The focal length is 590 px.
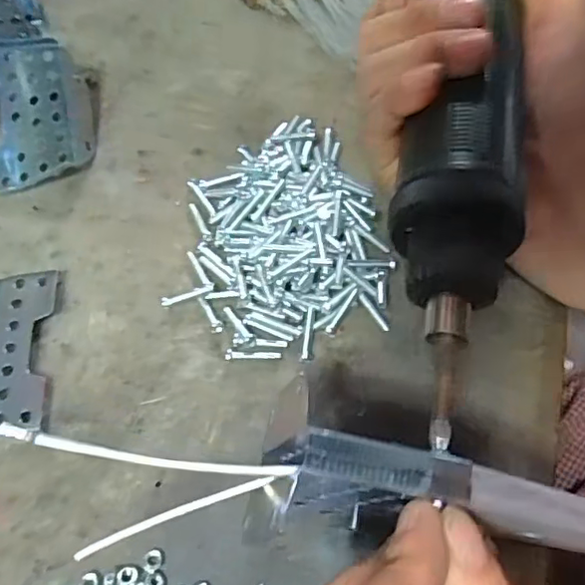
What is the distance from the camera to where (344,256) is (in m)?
0.251

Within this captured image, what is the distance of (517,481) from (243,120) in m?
0.221

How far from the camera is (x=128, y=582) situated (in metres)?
0.199

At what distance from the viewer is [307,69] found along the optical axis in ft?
1.049

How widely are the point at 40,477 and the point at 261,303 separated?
0.109m

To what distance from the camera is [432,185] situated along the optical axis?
176mm

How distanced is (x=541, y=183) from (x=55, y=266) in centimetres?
20.5

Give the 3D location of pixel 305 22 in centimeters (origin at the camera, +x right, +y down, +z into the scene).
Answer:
(0.7, -14.8, 32.8)

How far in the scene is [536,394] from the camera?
0.234m

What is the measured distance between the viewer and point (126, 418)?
0.231 meters

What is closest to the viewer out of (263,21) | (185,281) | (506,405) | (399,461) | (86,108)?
(399,461)

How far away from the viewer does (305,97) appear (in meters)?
0.310

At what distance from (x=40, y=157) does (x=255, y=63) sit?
4.92 inches

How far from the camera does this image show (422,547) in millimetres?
136

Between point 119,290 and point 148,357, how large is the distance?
0.036 meters

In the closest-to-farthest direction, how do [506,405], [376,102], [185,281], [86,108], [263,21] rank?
[376,102]
[506,405]
[185,281]
[86,108]
[263,21]

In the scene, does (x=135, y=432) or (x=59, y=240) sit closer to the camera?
(x=135, y=432)

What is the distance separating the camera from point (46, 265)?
26.5 centimetres

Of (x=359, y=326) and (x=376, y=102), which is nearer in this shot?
(x=376, y=102)

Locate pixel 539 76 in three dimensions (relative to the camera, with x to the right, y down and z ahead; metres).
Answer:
(0.089, -0.077, 0.214)

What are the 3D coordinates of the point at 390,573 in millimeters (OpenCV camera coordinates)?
(22, 64, 132)

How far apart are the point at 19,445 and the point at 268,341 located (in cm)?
10.6

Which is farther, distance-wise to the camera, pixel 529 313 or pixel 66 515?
pixel 529 313
